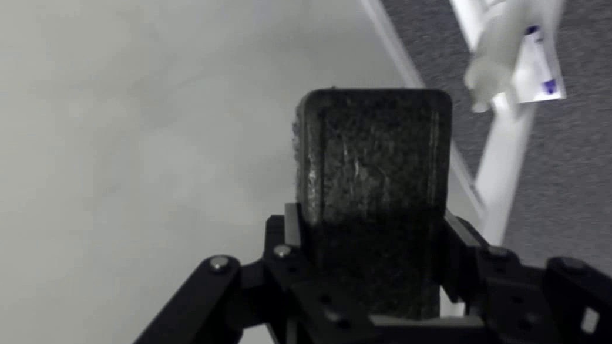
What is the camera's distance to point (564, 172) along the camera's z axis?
1.979 m

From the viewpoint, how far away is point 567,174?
198.8 centimetres

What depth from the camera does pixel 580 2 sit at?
1.310 metres

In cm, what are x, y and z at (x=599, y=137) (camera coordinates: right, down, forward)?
(120.6, -14.1, 173.0)

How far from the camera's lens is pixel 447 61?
170.6cm

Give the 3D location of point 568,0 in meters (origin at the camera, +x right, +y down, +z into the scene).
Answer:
(0.822, -0.537, 1.318)

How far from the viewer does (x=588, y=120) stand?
167.7cm

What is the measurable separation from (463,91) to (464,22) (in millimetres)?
1286

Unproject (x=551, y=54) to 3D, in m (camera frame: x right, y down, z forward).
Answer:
(0.355, -0.171, 0.606)

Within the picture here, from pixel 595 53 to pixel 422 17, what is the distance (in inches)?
23.23

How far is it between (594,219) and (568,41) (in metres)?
1.195

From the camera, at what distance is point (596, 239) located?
91.81 inches

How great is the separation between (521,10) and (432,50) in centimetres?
122.5

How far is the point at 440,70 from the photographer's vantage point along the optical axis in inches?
69.26

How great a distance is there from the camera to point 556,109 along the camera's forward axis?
5.546 feet

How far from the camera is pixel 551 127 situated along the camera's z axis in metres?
1.779
